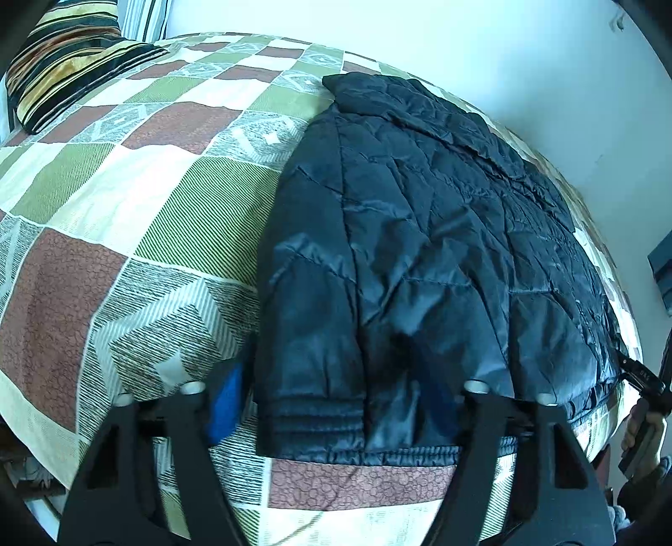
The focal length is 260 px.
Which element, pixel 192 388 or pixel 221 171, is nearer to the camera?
pixel 192 388

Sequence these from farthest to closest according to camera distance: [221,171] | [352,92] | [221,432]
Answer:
[352,92] → [221,171] → [221,432]

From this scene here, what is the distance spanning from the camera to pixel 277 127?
0.224 metres

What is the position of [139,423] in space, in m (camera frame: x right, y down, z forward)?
(-0.058, 0.046, 0.051)

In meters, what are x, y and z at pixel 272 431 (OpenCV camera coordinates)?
(-0.022, 0.060, 0.081)

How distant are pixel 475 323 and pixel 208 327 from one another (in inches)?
5.46

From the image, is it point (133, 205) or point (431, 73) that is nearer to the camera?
point (133, 205)

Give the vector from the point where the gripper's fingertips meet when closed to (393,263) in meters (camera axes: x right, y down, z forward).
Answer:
(0.033, -0.039, 0.002)

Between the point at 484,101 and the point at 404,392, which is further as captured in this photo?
the point at 484,101

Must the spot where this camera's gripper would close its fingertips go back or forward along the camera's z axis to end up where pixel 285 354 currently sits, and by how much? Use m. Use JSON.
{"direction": "back", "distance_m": 0.037}

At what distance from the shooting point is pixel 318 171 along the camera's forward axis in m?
0.159

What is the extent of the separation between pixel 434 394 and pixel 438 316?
0.055 metres

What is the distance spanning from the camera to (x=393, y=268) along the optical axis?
0.130 meters

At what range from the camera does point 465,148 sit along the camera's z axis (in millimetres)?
248

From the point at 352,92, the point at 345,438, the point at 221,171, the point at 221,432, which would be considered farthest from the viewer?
the point at 352,92

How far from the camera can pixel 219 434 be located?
0.202 ft

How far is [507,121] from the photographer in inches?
26.48

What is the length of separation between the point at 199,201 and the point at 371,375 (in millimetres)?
144

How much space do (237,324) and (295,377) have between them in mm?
43

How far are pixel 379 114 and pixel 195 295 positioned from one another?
24.4cm

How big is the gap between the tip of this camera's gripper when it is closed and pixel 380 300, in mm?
33

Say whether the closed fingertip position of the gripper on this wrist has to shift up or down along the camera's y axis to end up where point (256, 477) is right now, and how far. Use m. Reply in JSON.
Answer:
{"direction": "down", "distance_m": 0.053}

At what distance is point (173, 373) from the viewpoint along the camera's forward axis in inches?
3.67

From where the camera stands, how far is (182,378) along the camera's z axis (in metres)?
0.094

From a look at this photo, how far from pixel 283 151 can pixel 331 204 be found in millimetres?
96

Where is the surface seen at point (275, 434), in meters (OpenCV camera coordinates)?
(-0.021, 0.060, 0.080)

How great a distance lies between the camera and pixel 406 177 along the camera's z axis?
179mm
